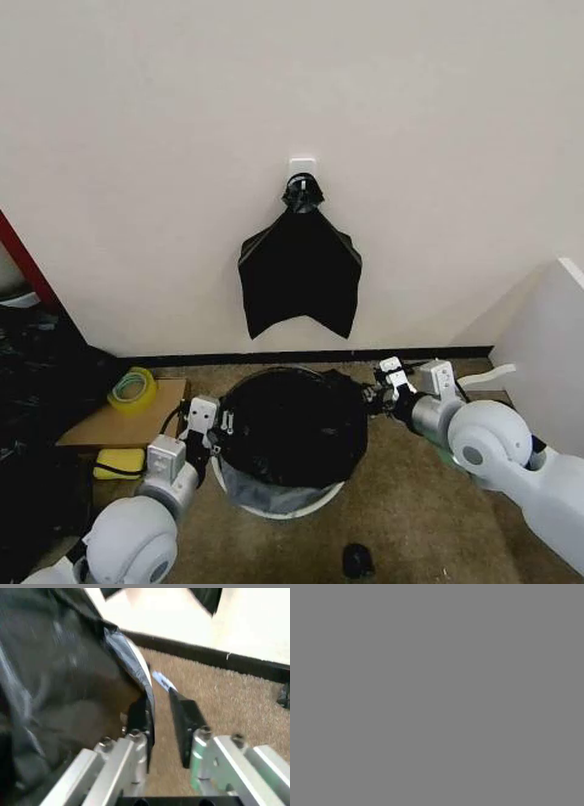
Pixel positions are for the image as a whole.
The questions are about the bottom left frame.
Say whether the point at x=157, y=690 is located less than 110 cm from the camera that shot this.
yep

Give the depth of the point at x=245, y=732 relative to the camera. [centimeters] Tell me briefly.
The point at x=245, y=732 has a depth from the camera of 35.4 cm.

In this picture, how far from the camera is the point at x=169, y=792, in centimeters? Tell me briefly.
From the viewpoint of this photo, the point at x=169, y=792 is 37.1 cm away.

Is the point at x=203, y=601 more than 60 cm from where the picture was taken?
nope

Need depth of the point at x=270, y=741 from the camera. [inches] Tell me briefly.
From where the picture was taken, the point at x=270, y=741 is about 13.2 in away.

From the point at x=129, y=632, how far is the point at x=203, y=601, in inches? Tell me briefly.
The straight-line distance between the point at x=129, y=632 and the point at x=203, y=601 is 12.7 in.

